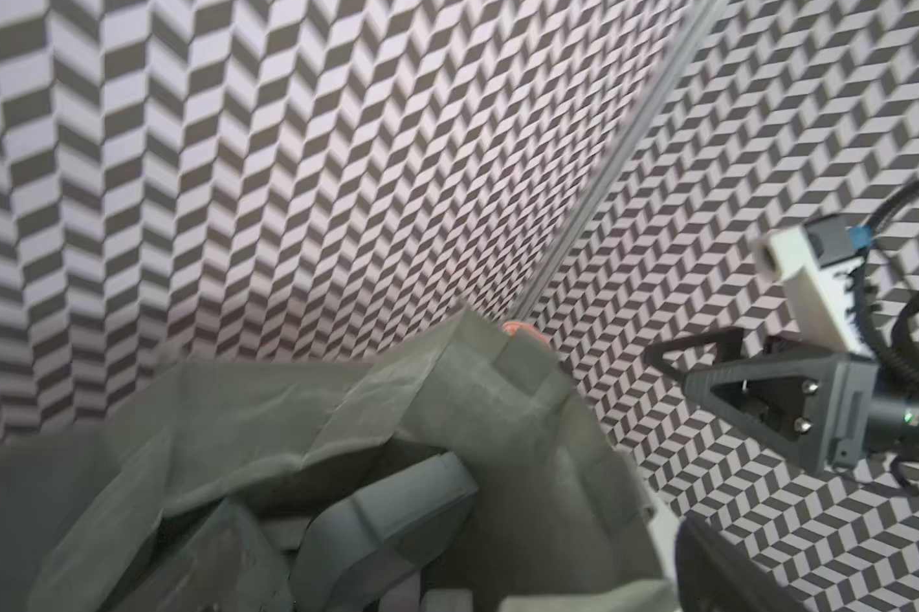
Prompt: what's the side-to-side gap from the fingers to the bag @ (455, 403)
Response: Right by 1.0 inches

Prompt: If we only count the gripper's forward direction, how far is the bag @ (455, 403) from the fingertips?
Response: 7.8 inches

